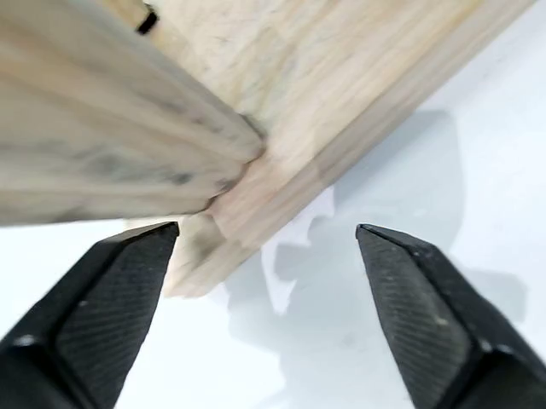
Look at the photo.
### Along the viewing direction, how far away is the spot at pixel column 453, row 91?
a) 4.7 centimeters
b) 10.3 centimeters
b) 10.3 centimeters

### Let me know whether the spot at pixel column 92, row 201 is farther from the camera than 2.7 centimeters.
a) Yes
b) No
a) Yes

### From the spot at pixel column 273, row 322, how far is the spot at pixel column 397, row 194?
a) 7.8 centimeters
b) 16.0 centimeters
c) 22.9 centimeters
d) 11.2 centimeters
a) 7.8 centimeters

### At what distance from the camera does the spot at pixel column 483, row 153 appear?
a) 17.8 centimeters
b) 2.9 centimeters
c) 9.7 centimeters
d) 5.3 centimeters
c) 9.7 centimeters

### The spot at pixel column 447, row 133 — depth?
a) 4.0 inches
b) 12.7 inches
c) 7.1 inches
a) 4.0 inches

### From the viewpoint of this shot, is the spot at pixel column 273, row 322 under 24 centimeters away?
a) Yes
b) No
a) Yes

